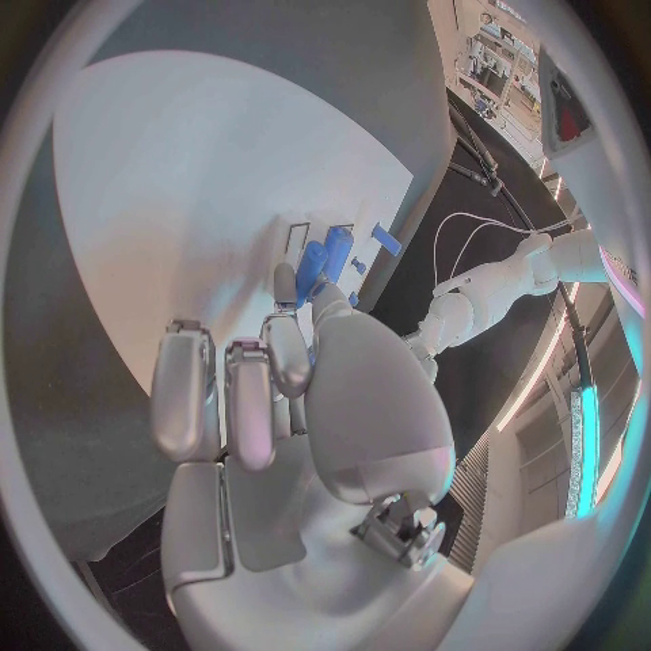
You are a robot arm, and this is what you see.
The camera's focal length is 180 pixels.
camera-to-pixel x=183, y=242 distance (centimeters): 7.2
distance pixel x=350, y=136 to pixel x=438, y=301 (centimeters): 30.5
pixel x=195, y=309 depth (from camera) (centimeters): 10.0
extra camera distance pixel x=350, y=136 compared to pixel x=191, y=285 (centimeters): 2.4
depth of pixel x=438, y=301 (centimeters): 31.6
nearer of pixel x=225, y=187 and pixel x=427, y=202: pixel x=225, y=187
